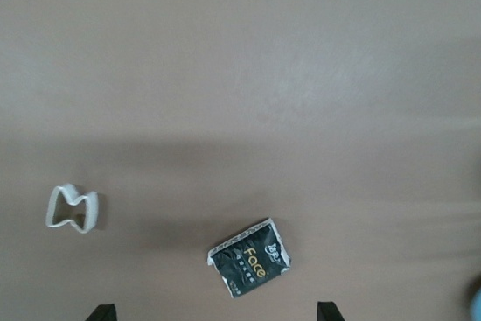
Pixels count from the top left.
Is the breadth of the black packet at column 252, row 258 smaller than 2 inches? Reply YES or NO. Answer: NO.
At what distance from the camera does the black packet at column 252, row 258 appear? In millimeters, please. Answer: About 342 millimeters.
